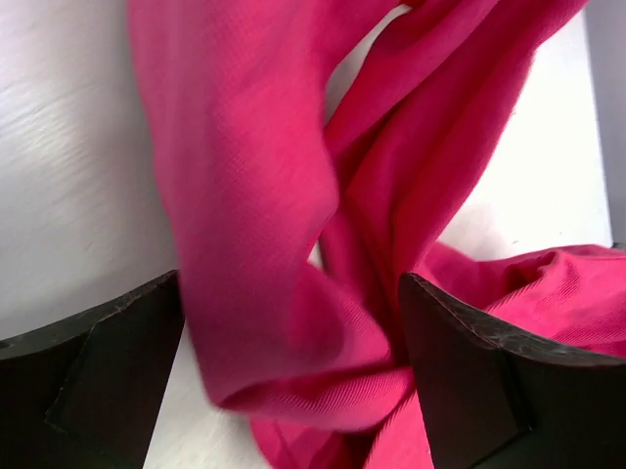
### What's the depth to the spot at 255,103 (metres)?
0.114m

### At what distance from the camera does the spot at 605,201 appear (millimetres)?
532mm

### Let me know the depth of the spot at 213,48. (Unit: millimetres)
105mm

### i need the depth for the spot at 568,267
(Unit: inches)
9.8in

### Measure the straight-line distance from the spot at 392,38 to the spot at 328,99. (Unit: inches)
2.0in

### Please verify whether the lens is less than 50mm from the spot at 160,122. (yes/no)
no

